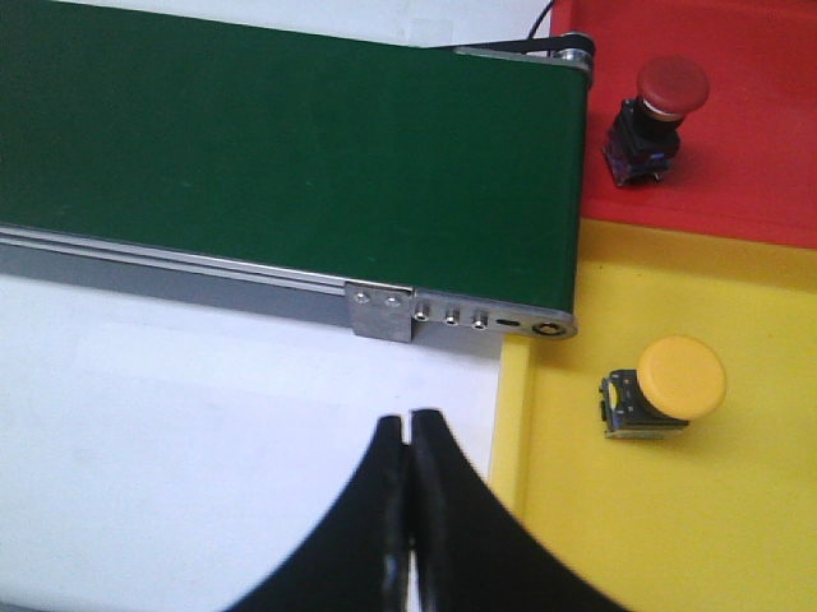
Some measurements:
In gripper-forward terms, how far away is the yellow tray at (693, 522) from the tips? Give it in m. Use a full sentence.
Ignoring sideways offset, the yellow tray at (693, 522) is ahead of the fingertips along the gripper's pointing direction by 0.166 m.
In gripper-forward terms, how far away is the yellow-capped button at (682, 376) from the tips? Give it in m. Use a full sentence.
Ignoring sideways offset, the yellow-capped button at (682, 376) is ahead of the fingertips along the gripper's pointing direction by 0.148 m.
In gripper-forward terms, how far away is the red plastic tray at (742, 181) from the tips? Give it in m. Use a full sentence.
Ignoring sideways offset, the red plastic tray at (742, 181) is ahead of the fingertips along the gripper's pointing direction by 0.309 m.
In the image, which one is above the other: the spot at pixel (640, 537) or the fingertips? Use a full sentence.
The fingertips appear above the spot at pixel (640, 537) in the image.
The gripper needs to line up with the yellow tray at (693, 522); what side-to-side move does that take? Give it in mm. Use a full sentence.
The lateral move that lines the hand up with the yellow tray at (693, 522) is 144 mm to the right.
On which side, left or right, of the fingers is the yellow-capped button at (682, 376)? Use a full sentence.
The lateral correction needed for the yellow-capped button at (682, 376) is to the right.
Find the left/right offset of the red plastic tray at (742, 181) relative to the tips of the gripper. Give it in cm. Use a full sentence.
The left/right displacement of the red plastic tray at (742, 181) relative to the tool tip is 21.1 cm to the right.
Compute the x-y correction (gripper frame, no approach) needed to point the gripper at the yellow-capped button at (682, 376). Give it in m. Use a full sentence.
The alignment correction needed for the yellow-capped button at (682, 376) in gripper coordinates is 0.117 m to the right and 0.061 m down.
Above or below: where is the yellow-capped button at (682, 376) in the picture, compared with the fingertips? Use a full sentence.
In the picture, the yellow-capped button at (682, 376) is above the fingertips.
